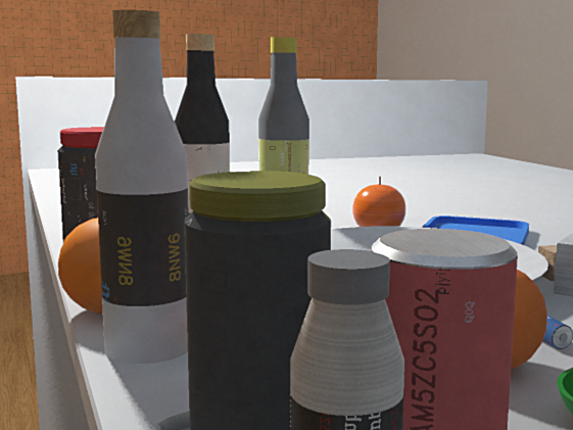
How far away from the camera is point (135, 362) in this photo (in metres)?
0.53

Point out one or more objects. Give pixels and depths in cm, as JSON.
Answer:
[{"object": "jar", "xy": [247, 308], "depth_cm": 35.0}, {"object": "can", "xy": [452, 342], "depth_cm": 36.2}]

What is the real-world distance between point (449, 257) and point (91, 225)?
344 mm

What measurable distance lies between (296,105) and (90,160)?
26.0 cm

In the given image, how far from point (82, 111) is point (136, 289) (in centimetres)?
109.0

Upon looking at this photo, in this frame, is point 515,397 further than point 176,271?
No

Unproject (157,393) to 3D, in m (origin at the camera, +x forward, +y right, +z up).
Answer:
(0.477, -0.078, -0.109)

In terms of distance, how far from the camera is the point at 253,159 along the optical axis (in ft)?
5.47

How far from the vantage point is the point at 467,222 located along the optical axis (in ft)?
3.21

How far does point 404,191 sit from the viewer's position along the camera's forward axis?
126.6 cm

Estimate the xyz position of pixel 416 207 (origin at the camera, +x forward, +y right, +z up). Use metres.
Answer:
(1.115, 0.189, 0.010)

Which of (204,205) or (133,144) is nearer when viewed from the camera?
(204,205)

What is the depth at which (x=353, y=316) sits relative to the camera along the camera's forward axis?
27.1cm

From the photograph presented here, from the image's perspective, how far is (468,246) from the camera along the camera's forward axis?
37.9cm

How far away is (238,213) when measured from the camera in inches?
13.60

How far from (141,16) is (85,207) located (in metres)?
0.29

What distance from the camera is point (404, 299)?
1.203ft

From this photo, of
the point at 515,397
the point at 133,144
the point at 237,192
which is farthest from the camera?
the point at 133,144
